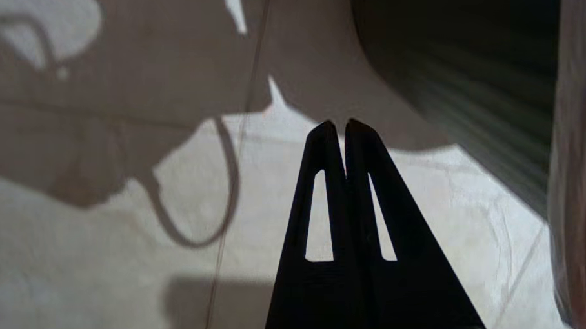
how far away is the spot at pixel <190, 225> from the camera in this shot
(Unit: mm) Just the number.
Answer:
347
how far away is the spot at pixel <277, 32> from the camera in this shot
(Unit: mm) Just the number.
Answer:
298
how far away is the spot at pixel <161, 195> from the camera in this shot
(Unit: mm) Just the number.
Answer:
333
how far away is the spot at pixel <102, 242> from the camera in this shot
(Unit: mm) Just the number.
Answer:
341
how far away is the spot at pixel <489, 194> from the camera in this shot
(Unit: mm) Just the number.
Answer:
387
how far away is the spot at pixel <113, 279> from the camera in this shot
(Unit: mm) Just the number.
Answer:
356
